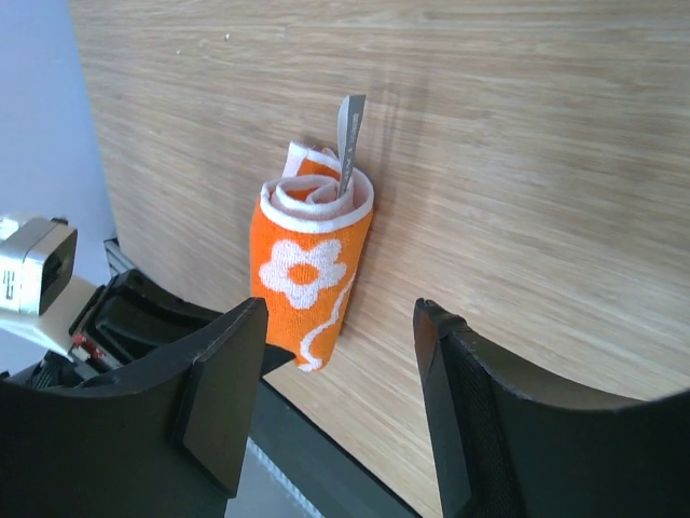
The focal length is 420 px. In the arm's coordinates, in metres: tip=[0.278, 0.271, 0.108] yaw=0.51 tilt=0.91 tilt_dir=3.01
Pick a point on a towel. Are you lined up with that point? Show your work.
Towel: pixel (307, 270)
Where the gripper would land, going straight down: (477, 246)
Error right in the picture ≈ -0.073 m
Error up in the picture ≈ -0.021 m
Picture right, in the arm's axes = (cos(yaw), sin(yaw)) = (cos(0.51), sin(0.51)) = (0.873, 0.488)
Picture up, in the arm's axes = (-sin(yaw), cos(yaw)) = (-0.488, 0.873)
Move = error right × picture right + error up × picture up = -0.073 × (0.873, 0.488) + (-0.021) × (-0.488, 0.873) = (-0.053, -0.054) m
Goal = tip + move = (0.278, 0.271) + (-0.053, -0.054) = (0.225, 0.217) m
Length of the move = √((-0.053)² + (-0.054)²) = 0.076 m
Lined up (within 0.02 m)? 0.076 ≥ 0.02, so no
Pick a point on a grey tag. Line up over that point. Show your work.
Grey tag: pixel (350, 135)
Where the gripper would land, going straight down: (477, 246)
Error right in the picture ≈ -0.059 m
Error up in the picture ≈ 0.051 m
Picture right, in the arm's axes = (cos(yaw), sin(yaw)) = (cos(0.51), sin(0.51)) = (0.873, 0.488)
Picture up, in the arm's axes = (-sin(yaw), cos(yaw)) = (-0.488, 0.873)
Move = error right × picture right + error up × picture up = -0.059 × (0.873, 0.488) + 0.051 × (-0.488, 0.873) = (-0.076, 0.016) m
Goal = tip + move = (0.278, 0.271) + (-0.076, 0.016) = (0.202, 0.287) m
Length of the move = √((-0.076)² + 0.016²) = 0.078 m
Lined up before moving (within 0.02 m)? 0.078 ≥ 0.02, so no
